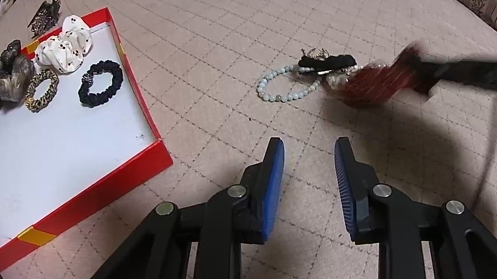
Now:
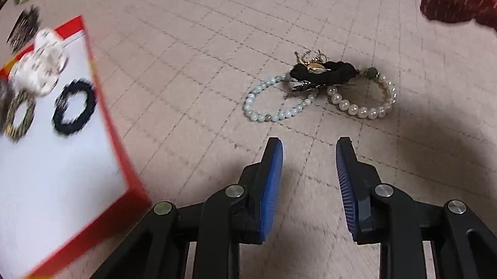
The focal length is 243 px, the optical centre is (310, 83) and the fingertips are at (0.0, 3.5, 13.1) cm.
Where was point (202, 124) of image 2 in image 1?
[221, 101]
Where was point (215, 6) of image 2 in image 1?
[229, 8]
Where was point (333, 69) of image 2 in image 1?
[335, 58]
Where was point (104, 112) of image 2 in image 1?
[133, 85]
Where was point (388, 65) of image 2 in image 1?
[384, 63]
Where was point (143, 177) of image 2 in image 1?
[167, 140]
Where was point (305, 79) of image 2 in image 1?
[311, 66]
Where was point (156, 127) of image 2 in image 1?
[179, 102]
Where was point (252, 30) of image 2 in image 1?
[264, 30]
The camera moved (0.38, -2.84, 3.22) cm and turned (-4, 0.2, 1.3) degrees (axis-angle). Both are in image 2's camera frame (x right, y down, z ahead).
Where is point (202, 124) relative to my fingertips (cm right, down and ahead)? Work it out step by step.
Same point in image 1: (221, 101)
Lens distortion: small
With the camera's turn undone = (221, 101) rotated by (4, -0.2, -1.3) degrees = (221, 86)
Parallax in y = 86 - 124 = -38 px
Pixels from centre = 86 - 83 = 3 px
Depth = (focal length × move down - pixels from centre × move ahead) / parallax = (243 × (-2.84) - 3 × 3.22) / (-38) = (-690.12 - 9.66) / (-38) = -699.78 / (-38) = 18.4 cm
Right of the camera ≈ -8.9 cm
Down from the camera ≈ 3.4 cm
From the fingertips = (right, down, depth) - fingertips = (-8.9, 3.4, 18.4) - (0.0, 3.5, 13.1) = (-8.9, -0.1, 5.3) cm
Would closing now pinch that exact spot? no
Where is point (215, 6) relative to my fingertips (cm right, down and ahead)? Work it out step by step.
Same point in image 1: (229, 8)
Lens distortion: too large to triangulate
Estimated depth ≈ 29.0 cm
Right of the camera ≈ -12.5 cm
Down from the camera ≈ -10.1 cm
From the fingertips = (right, down, depth) - fingertips = (-12.5, -10.1, 29.0) - (0.0, 3.5, 13.1) = (-12.5, -13.6, 15.9) cm
Would closing now pinch that exact spot? no
